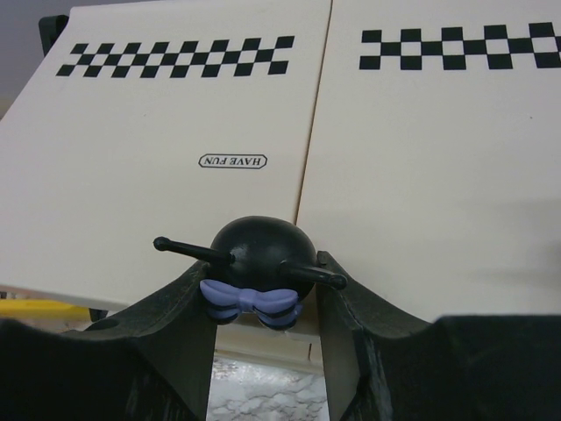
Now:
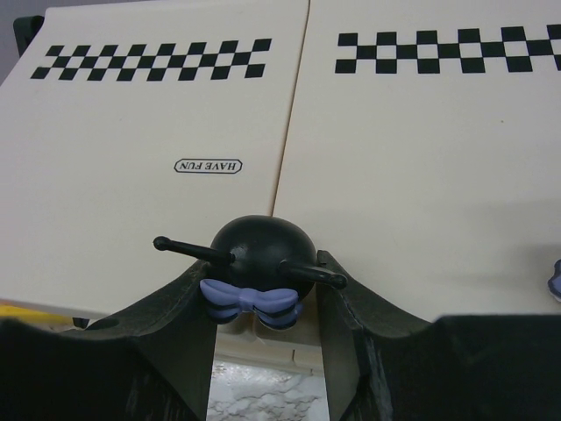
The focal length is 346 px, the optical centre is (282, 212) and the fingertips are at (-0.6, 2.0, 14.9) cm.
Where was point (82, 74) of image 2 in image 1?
[106, 72]
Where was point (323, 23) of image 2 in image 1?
[346, 20]
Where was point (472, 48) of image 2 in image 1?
[498, 44]
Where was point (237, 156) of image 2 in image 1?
[262, 151]
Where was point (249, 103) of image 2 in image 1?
[272, 100]
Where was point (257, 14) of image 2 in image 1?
[279, 12]
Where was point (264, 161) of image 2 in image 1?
[289, 157]
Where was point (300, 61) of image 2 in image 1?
[323, 58]
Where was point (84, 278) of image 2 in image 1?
[103, 269]
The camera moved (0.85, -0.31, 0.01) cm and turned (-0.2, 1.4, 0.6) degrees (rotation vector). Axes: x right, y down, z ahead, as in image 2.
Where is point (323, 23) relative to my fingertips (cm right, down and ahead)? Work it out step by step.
In image 1: (346, 20)
Lens distortion: small, but the parallax is too slight for a reliable depth
Depth ≈ 23.4 cm
Right of the camera = (x − centre x) × depth / focal length = (323 − 282) × 23.4 / 346 = 2.8 cm
Down from the camera = (y − centre y) × depth / focal length = (23 − 212) × 23.4 / 346 = -12.8 cm
From the fingertips = (right, down, depth) − fingertips = (2.8, -12.8, 23.4) − (-0.6, 2.0, 14.9) = (3.4, -14.8, 8.5) cm
Between the fingers? no
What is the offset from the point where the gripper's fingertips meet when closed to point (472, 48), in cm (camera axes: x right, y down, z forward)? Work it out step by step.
In image 1: (498, 44)
Lens distortion: small, but the parallax is too slight for a reliable depth
Depth ≈ 20.4 cm
Right of the camera ≈ 11.3 cm
Down from the camera ≈ -9.8 cm
From the fingertips = (right, down, depth) − fingertips = (11.3, -9.8, 20.4) − (-0.6, 2.0, 14.9) = (11.9, -11.8, 5.5) cm
Between the fingers? no
